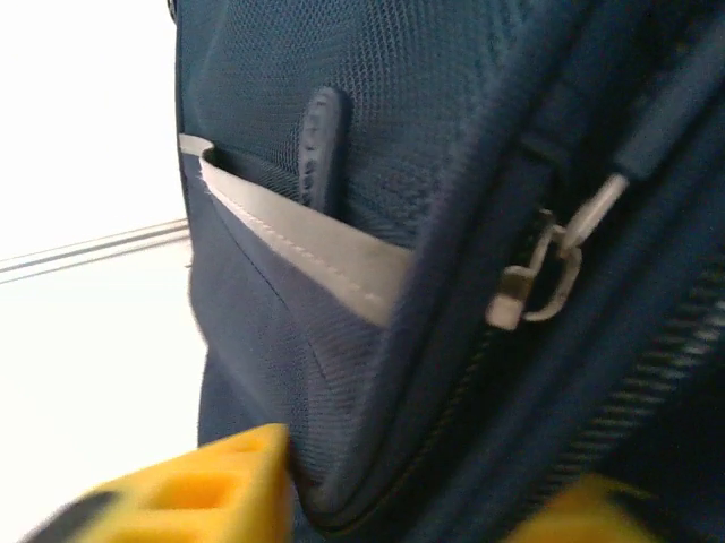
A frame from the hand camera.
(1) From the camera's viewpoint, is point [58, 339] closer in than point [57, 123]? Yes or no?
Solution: no
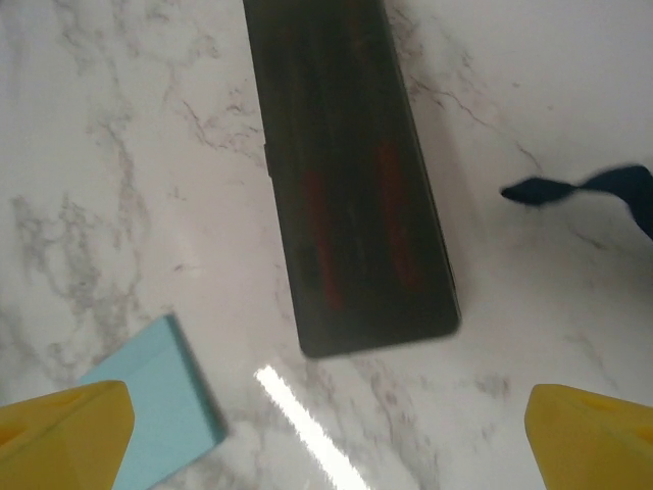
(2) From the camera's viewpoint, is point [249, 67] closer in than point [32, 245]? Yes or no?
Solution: yes
